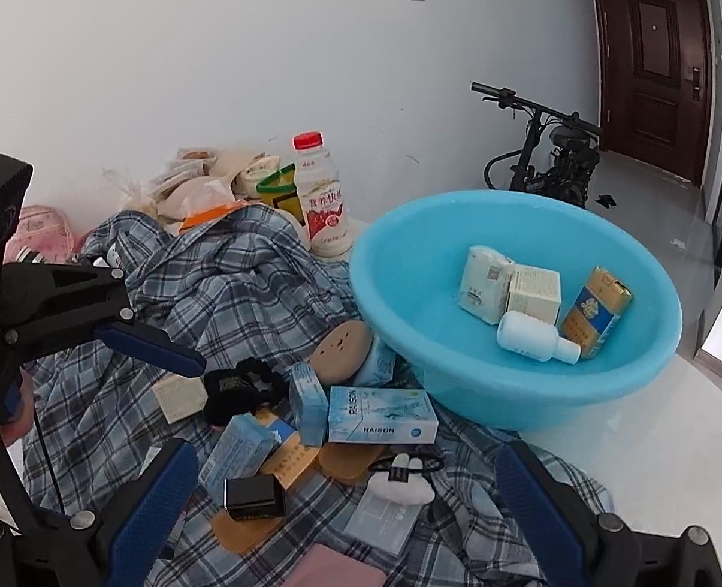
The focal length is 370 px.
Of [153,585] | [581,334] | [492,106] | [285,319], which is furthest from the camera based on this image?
[492,106]

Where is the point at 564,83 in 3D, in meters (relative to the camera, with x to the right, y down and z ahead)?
(1.509, -1.604, 2.106)

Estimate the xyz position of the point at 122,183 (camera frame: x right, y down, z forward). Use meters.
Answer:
(-0.467, -0.236, 0.601)

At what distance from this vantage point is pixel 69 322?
0.431 ft

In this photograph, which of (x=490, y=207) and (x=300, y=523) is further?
(x=490, y=207)

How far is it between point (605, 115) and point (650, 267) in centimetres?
390.5

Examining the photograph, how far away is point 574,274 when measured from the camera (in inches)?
14.75

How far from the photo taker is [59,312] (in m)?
0.136

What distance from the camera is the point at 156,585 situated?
0.206m

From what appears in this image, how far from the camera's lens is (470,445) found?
27.4cm

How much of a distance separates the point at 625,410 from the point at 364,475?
26.5cm

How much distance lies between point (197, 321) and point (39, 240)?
1.753ft

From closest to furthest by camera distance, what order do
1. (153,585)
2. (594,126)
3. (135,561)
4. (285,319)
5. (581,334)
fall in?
1. (135,561)
2. (153,585)
3. (581,334)
4. (285,319)
5. (594,126)

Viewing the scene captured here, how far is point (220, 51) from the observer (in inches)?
28.08

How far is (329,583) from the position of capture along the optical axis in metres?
0.192

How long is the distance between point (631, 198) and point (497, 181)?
147.6 centimetres

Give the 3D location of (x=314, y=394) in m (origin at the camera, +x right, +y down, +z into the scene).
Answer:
(-0.039, 0.085, 0.302)

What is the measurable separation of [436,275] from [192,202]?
402mm

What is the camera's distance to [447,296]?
1.435 feet

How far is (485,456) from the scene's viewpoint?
25.8 centimetres

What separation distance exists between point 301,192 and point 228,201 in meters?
0.134

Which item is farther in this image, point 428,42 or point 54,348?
point 428,42

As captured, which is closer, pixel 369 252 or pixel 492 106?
pixel 369 252
